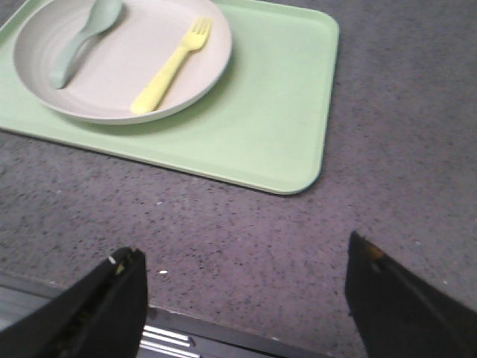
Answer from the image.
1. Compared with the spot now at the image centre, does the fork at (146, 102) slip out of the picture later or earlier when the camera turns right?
earlier
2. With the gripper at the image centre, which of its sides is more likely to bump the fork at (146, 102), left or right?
left
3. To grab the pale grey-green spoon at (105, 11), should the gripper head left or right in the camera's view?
left
